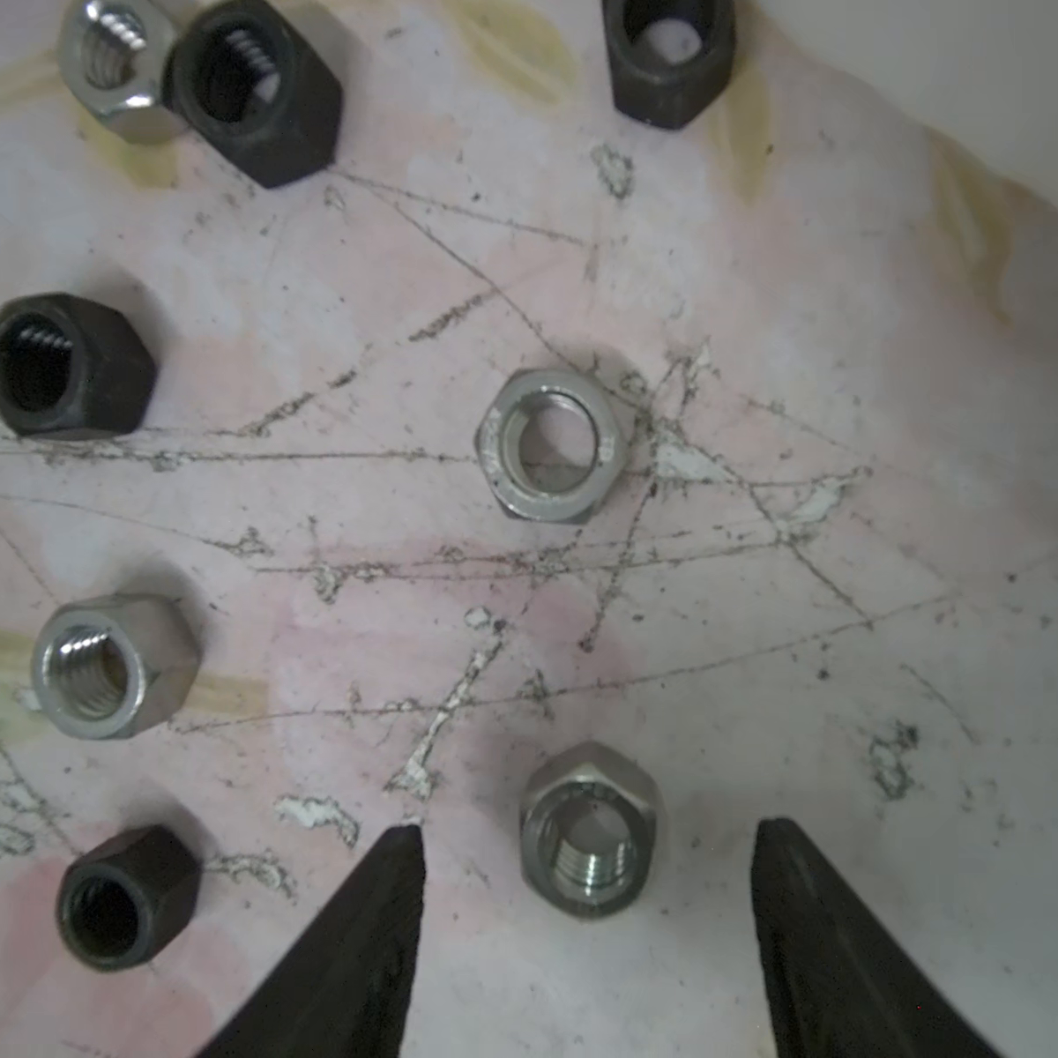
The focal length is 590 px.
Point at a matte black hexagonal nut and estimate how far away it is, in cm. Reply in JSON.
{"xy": [659, 90], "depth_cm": 9.6}
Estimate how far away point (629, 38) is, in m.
0.102
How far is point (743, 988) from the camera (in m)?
0.110
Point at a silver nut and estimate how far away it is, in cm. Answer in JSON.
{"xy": [118, 648], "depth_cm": 11.4}
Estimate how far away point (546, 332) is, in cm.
10.9
